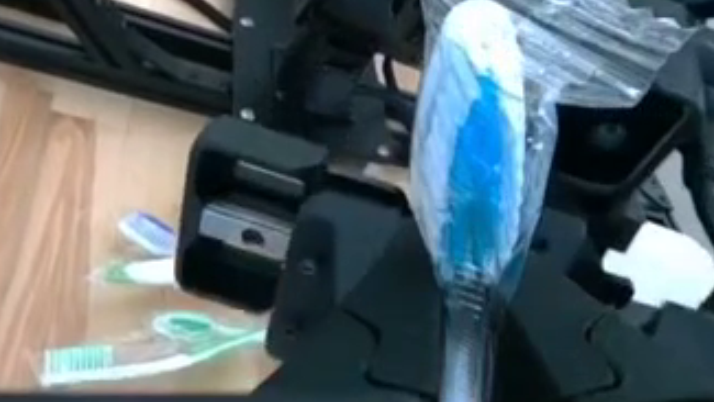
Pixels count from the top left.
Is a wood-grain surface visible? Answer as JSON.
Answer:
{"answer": "yes"}
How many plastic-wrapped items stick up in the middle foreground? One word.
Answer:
One
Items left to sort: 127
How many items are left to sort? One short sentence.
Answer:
There are 127 items left to sort.
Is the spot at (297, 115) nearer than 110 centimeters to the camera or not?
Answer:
yep
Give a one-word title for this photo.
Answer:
Toothbrushes
